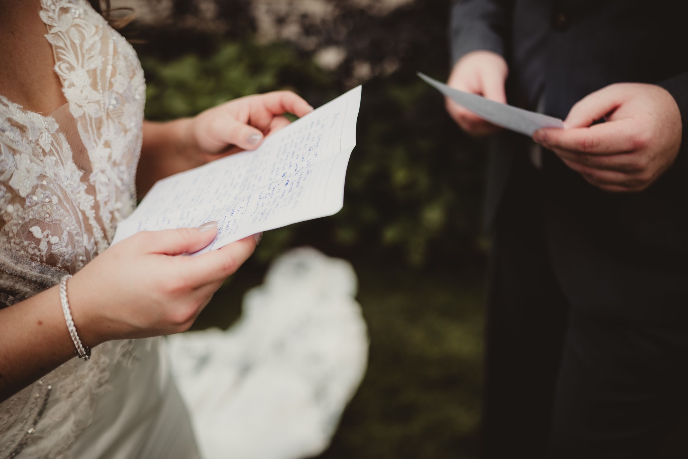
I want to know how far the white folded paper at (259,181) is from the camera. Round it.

about 36 centimetres

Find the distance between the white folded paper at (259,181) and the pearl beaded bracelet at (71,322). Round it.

about 16 centimetres

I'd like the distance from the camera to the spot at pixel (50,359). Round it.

about 33 centimetres

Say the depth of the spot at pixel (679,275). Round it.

about 41 centimetres

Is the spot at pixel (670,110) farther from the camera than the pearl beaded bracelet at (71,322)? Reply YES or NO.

YES

